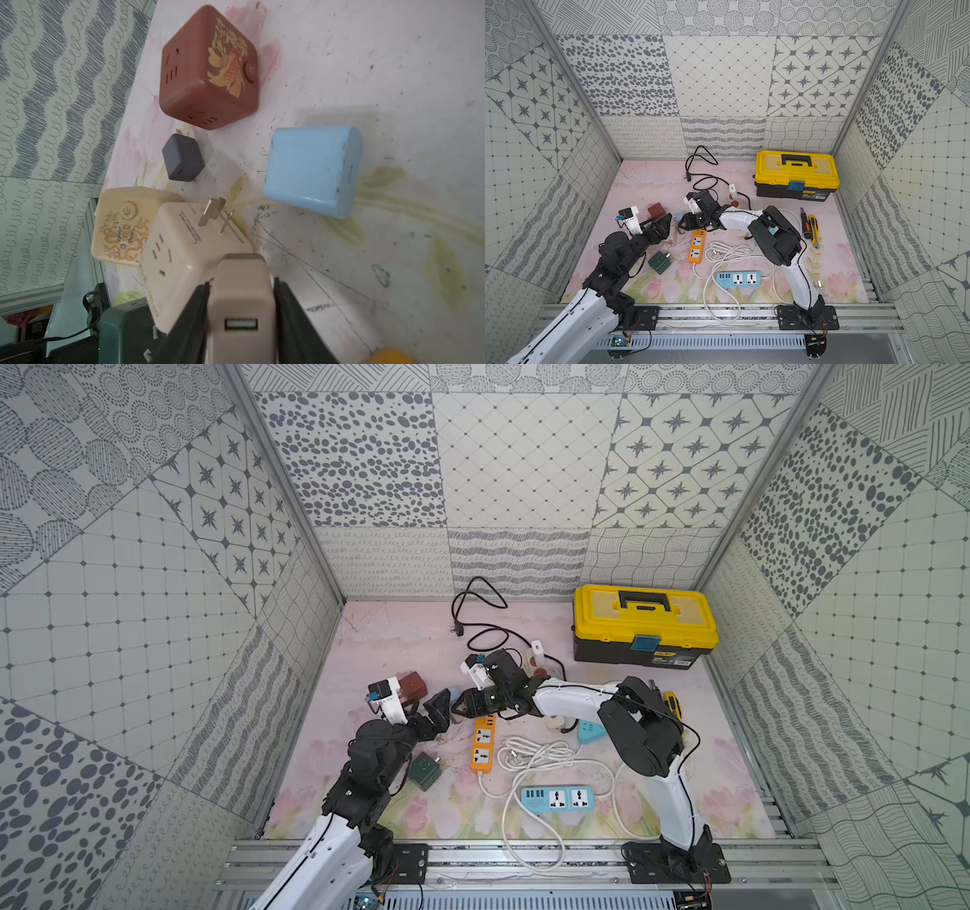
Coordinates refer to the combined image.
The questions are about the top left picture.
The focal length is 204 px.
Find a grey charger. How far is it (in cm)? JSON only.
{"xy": [182, 160], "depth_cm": 18.7}
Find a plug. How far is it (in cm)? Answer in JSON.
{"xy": [241, 299], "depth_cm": 8.0}
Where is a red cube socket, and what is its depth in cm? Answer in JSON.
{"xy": [208, 69], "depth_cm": 12.6}
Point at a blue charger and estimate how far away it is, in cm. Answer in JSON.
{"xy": [313, 170], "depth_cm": 10.1}
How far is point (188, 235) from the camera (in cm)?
12.4
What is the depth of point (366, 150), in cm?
11.0
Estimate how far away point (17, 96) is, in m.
0.331
